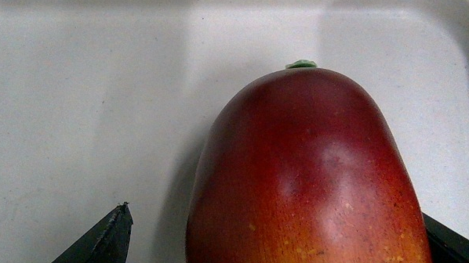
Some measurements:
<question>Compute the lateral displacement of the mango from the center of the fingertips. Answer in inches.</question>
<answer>right: 0.3 inches</answer>
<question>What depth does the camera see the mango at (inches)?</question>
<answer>2.6 inches</answer>
